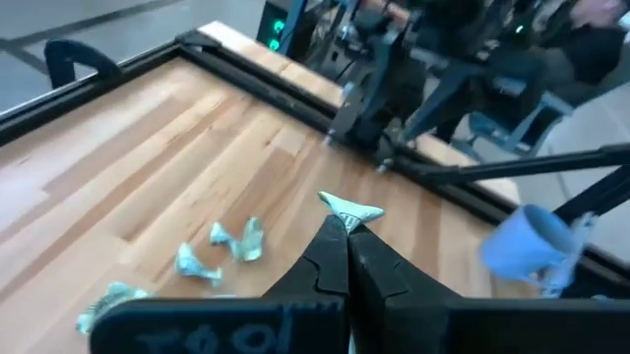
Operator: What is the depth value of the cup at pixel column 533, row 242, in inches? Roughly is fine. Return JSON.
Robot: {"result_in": 17}
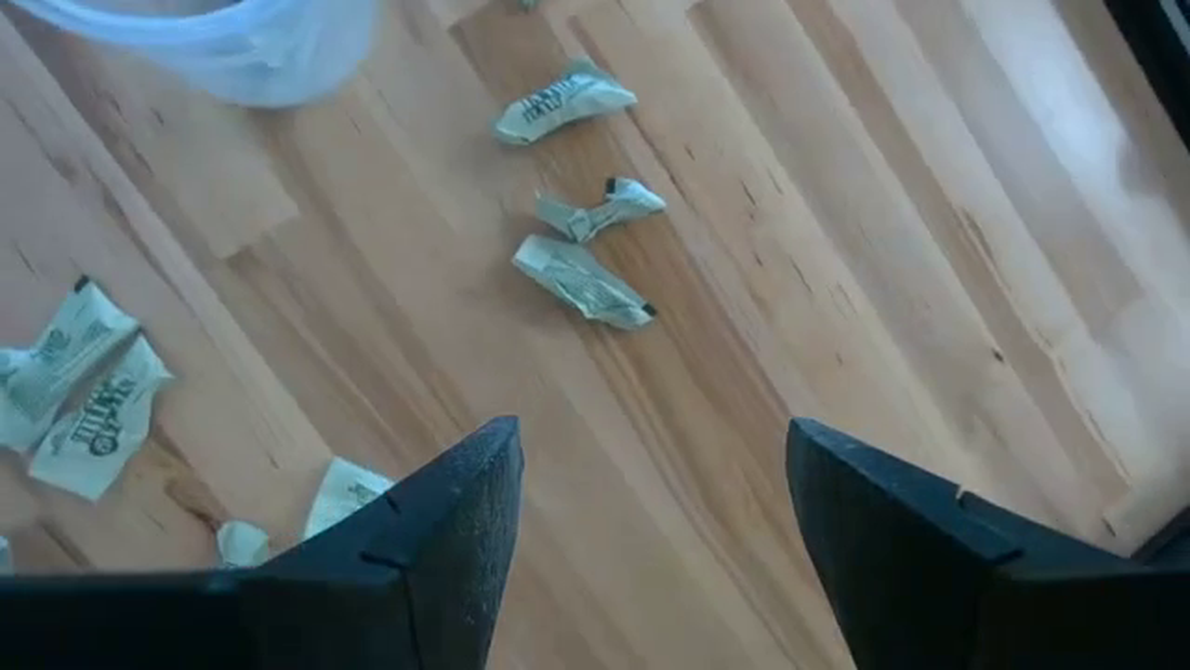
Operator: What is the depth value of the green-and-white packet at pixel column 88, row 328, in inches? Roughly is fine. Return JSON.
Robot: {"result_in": 9}
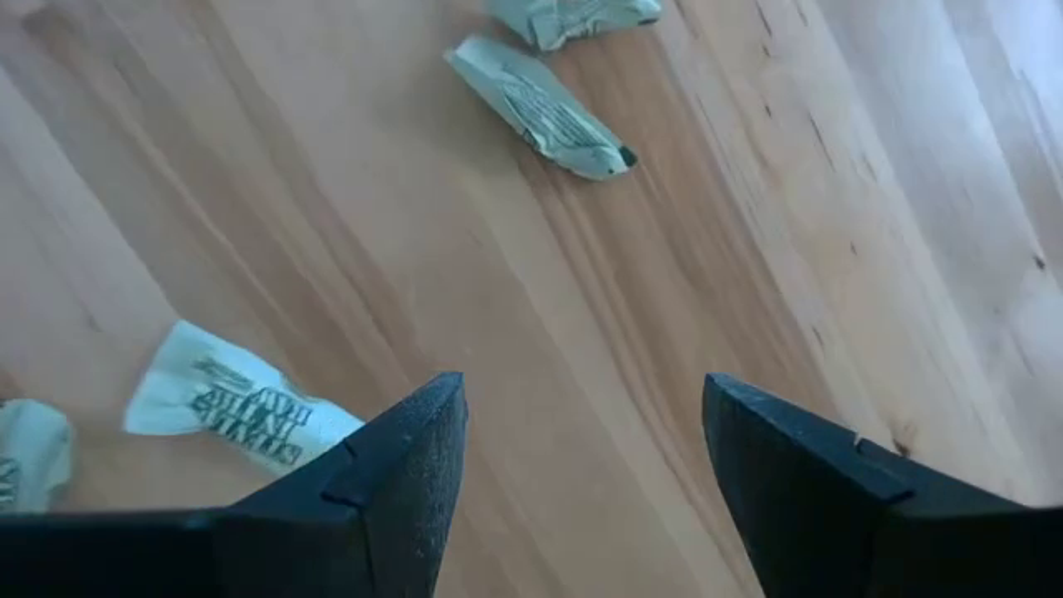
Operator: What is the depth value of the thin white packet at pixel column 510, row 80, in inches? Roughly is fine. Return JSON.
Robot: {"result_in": 6}
